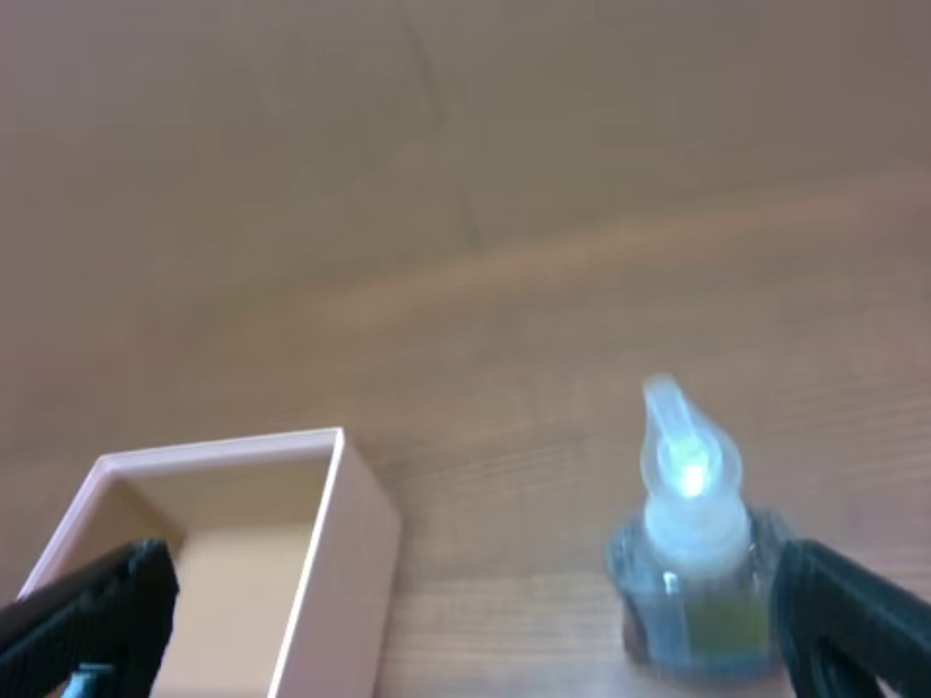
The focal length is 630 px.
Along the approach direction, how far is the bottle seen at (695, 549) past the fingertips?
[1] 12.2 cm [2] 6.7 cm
1
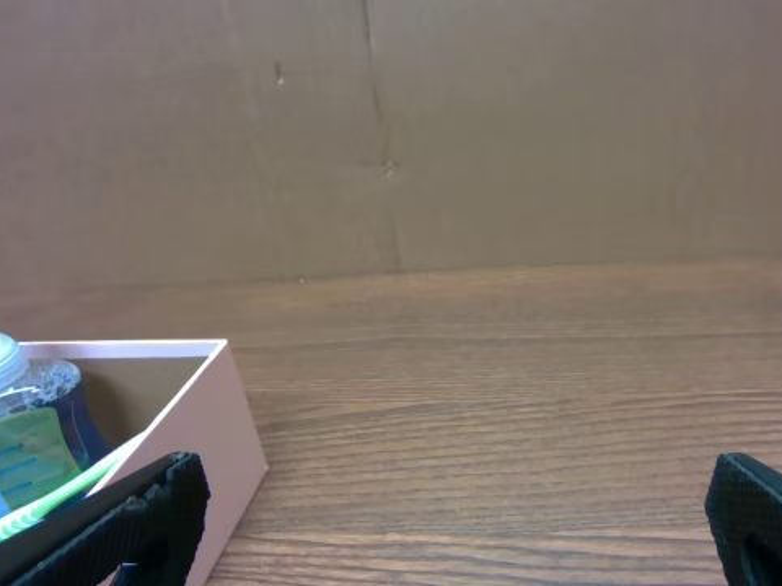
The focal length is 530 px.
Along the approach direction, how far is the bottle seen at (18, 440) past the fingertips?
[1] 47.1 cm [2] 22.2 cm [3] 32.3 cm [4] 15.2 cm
4
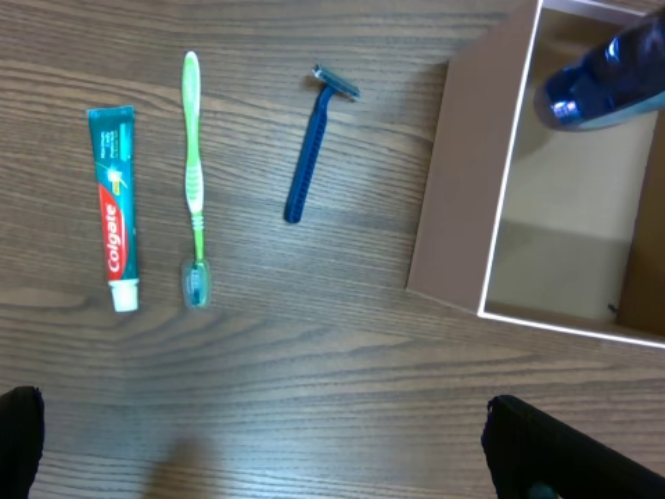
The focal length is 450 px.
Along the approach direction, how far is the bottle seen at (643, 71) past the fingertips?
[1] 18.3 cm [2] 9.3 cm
1
